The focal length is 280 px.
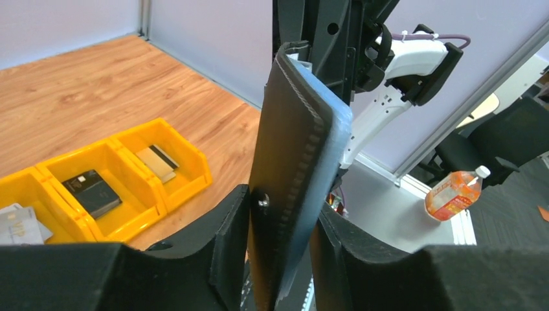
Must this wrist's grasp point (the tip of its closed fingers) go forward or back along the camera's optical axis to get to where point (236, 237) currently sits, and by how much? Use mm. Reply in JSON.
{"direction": "back", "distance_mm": 45}

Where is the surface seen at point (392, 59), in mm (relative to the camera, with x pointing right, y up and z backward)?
(143, 125, -354)

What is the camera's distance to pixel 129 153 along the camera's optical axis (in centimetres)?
52.1

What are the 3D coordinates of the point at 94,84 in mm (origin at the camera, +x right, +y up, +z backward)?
(-475, 189, -709)

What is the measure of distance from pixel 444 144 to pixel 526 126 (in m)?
0.574

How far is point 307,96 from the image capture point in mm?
79

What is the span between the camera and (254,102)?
0.997 m

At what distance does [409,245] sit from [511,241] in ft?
8.298

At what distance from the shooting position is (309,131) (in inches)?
2.94

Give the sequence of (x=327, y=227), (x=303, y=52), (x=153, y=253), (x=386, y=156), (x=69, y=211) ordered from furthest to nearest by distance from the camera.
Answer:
(x=386, y=156), (x=69, y=211), (x=303, y=52), (x=327, y=227), (x=153, y=253)

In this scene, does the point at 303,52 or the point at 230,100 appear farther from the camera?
the point at 230,100

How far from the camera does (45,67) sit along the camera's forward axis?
2.254ft

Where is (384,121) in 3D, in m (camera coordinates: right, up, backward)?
(0.213, 0.075, -0.567)

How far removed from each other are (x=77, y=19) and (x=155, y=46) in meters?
0.261

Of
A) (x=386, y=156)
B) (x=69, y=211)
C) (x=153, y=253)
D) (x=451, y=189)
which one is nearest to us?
(x=153, y=253)

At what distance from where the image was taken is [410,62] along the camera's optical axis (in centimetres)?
42.7

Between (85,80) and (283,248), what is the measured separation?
82.4cm

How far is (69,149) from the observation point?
565 mm

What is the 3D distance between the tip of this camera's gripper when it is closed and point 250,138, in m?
0.660

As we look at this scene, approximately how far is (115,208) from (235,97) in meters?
0.513

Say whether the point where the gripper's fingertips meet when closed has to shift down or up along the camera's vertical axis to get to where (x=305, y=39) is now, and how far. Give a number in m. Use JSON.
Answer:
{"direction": "up", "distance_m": 0.104}

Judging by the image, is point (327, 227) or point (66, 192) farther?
point (66, 192)

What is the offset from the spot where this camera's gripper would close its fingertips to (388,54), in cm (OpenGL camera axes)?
(13.3, 14.6, -19.0)

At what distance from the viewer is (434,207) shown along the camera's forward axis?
857 mm

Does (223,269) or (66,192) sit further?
(66,192)

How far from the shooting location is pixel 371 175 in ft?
2.986

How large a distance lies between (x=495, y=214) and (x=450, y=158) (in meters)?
1.121
